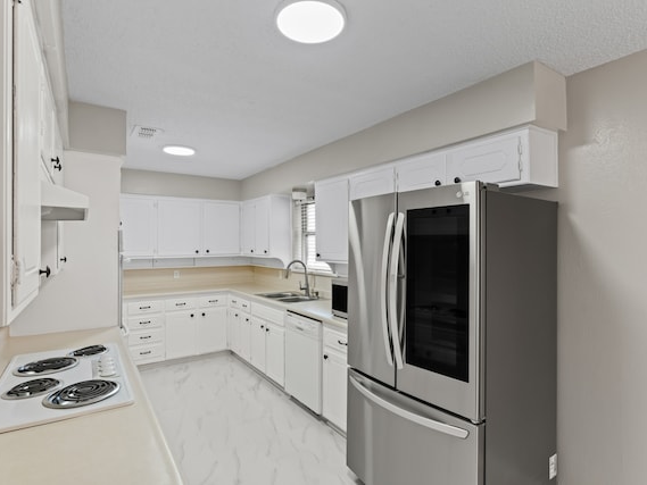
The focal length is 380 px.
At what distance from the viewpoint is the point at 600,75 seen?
6.63 feet

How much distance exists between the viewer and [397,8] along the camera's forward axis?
1561 millimetres

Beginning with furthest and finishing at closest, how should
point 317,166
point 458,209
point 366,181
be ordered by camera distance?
point 317,166
point 366,181
point 458,209

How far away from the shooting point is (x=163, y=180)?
16.1ft

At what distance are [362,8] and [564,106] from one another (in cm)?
134

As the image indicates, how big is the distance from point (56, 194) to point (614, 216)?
2529 mm

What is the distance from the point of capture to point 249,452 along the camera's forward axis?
8.74ft

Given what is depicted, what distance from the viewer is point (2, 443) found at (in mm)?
1153

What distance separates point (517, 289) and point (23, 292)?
1.96 m

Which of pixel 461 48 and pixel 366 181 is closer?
pixel 461 48

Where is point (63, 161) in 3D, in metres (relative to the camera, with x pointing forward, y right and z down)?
(2.52, -1.75, -0.54)

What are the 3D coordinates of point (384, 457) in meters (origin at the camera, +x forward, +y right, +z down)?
(2.12, 0.34, 1.20)

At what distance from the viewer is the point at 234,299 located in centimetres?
478

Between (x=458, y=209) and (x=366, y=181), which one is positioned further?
(x=366, y=181)

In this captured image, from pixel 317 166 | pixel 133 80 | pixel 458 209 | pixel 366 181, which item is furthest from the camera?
pixel 317 166

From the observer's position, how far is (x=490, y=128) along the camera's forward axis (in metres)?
2.15

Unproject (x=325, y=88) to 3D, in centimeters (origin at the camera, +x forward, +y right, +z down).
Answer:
(233, 1, -95)

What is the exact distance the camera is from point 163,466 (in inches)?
41.3

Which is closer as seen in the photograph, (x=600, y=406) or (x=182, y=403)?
(x=600, y=406)

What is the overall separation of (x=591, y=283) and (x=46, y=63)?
2847 millimetres

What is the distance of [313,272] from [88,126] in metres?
2.57

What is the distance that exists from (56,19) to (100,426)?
4.94 feet

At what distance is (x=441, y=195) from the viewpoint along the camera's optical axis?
1875 mm
